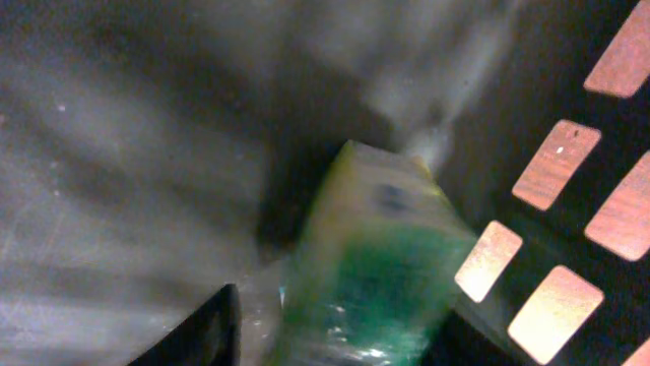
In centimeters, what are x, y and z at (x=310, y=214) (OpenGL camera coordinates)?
(-0.5, -1.0, -10.7)

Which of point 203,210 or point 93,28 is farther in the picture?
point 203,210

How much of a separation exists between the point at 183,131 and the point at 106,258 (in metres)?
0.045

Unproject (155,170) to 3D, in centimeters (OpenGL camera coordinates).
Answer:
(-4.6, 0.4, -8.8)

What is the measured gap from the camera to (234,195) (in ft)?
0.321

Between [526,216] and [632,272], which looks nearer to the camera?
[632,272]

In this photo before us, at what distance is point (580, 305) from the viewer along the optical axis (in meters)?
0.082

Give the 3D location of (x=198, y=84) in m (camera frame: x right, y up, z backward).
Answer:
(-0.032, 0.025, -0.082)

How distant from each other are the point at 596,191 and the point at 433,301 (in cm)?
5.7

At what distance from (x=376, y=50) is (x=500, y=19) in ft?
0.133

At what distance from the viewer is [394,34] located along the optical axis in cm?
9.1

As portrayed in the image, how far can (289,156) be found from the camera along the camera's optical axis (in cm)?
9.7

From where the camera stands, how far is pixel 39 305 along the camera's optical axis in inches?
3.67

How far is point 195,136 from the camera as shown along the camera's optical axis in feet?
0.287

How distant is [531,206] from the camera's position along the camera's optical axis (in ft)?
0.319

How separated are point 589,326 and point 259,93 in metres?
0.101

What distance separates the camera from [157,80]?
0.258 feet

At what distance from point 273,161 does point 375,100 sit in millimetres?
35

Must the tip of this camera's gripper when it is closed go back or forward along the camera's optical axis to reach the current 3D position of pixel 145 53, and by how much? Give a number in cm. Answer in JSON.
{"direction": "back", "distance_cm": 2.0}

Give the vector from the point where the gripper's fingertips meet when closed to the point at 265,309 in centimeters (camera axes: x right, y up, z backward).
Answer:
(-2.1, -1.2, -2.5)

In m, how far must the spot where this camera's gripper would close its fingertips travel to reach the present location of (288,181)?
0.036

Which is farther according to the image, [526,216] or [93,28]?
[526,216]

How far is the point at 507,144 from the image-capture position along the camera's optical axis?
0.347ft

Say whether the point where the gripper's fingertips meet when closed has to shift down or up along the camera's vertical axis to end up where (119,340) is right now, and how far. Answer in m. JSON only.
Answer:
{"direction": "down", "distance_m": 0.018}

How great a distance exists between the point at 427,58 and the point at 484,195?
49 mm
